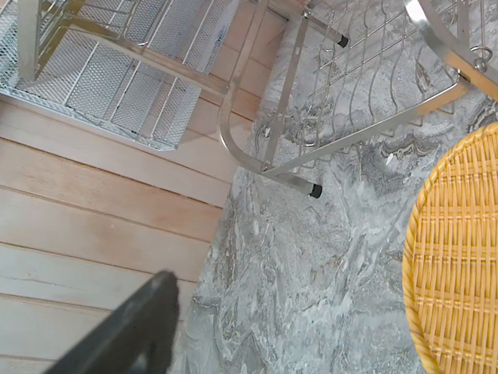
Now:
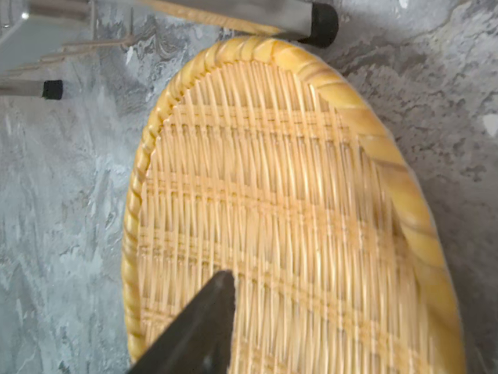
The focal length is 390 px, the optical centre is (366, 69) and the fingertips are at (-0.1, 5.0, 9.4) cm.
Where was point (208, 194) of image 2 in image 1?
[467, 216]
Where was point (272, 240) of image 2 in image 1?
out of view
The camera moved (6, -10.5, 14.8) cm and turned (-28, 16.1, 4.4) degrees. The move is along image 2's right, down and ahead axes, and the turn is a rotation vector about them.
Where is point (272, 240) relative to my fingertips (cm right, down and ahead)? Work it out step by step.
Same point in image 1: out of view, so can't triangulate
Depth by eye ≈ 14.2 cm
Right of the camera ≈ -3.4 cm
Down from the camera ≈ 5.8 cm
From the fingertips = (right, down, depth) - fingertips = (-3.4, 5.8, 14.2) - (-0.1, 5.0, 9.4) = (-3.3, 0.8, 4.8) cm
Between the fingers? no
